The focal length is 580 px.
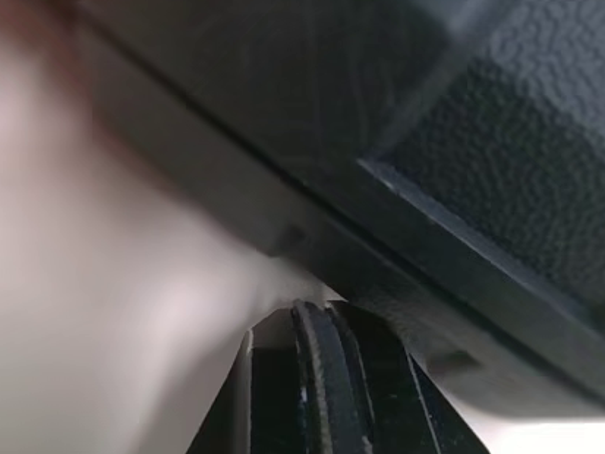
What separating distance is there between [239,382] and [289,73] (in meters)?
0.035

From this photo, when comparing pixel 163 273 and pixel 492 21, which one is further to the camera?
pixel 163 273

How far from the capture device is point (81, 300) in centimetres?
8.6

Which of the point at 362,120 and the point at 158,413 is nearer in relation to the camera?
the point at 362,120

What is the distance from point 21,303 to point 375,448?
0.056m

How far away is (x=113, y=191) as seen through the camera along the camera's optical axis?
0.302 feet

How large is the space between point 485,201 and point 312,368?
2.6 centimetres

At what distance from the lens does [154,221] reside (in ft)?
0.305

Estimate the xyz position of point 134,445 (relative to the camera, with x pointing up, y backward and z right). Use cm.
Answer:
(-3.2, -8.1, -2.4)

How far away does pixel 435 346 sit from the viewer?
3.23 inches

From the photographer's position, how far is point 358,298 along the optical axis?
0.086m

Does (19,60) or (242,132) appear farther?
(19,60)

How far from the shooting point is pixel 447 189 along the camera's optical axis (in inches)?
2.32

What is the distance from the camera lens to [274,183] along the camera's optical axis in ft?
0.232

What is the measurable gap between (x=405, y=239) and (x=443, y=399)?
0.060 feet

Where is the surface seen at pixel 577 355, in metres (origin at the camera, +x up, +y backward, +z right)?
(-0.014, -0.064, 0.030)

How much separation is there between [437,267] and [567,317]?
0.57 inches

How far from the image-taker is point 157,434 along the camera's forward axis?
82 mm

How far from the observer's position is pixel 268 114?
62 millimetres

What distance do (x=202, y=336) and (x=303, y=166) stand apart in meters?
0.038

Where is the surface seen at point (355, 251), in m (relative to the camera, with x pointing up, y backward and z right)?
(-0.003, -0.072, 0.006)
